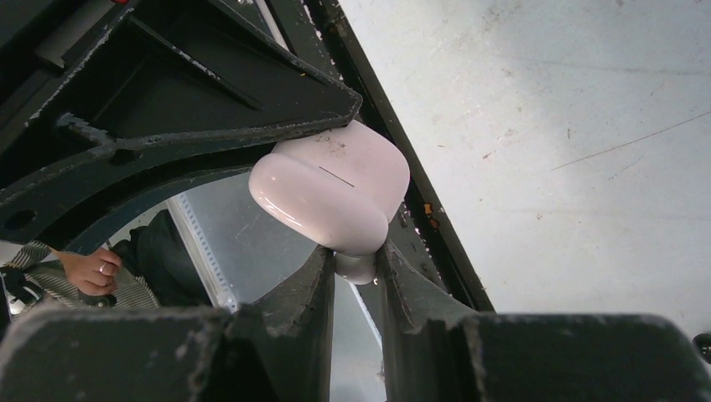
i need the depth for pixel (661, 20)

7.5 inches, roughly.

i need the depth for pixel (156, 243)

33.6 inches, roughly.

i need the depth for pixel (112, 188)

5.2 inches, roughly.

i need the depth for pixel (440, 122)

11.5 inches, roughly.

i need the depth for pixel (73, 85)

4.1 inches, roughly.

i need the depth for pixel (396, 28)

11.6 inches, roughly.

